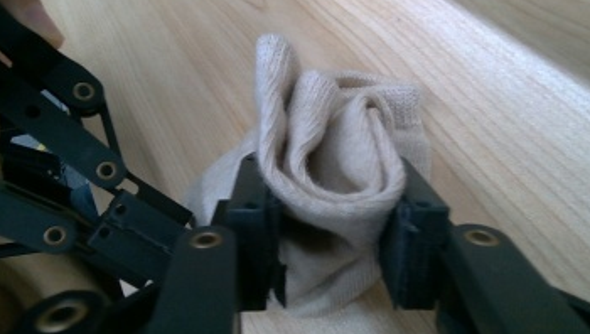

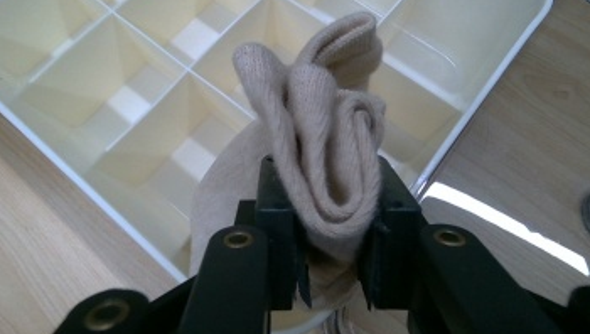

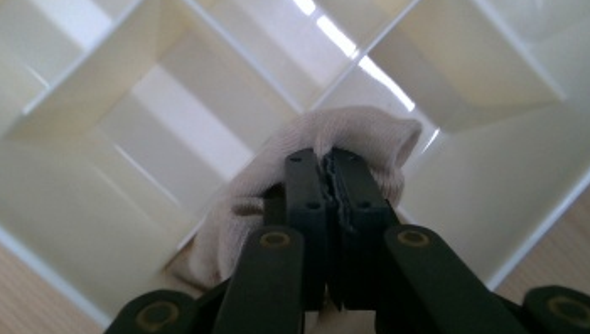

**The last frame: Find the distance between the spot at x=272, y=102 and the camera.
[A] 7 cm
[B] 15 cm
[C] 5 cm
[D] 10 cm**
B

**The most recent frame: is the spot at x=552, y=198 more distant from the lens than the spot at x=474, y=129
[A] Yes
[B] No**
B

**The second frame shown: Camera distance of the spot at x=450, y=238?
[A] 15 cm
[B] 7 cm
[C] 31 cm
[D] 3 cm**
B

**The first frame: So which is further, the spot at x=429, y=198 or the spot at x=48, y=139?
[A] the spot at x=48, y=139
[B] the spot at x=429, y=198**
A

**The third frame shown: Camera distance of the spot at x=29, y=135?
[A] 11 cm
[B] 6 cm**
A

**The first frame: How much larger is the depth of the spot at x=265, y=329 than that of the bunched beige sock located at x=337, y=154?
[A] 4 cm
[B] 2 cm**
A

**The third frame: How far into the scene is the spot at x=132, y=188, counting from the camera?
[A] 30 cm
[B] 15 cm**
B

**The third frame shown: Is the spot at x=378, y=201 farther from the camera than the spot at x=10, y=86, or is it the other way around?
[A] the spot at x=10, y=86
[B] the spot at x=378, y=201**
A

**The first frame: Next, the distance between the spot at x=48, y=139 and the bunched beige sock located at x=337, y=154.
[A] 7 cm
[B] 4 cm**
A

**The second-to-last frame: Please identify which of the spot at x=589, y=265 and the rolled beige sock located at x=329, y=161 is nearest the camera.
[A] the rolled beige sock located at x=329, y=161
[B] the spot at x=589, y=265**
A

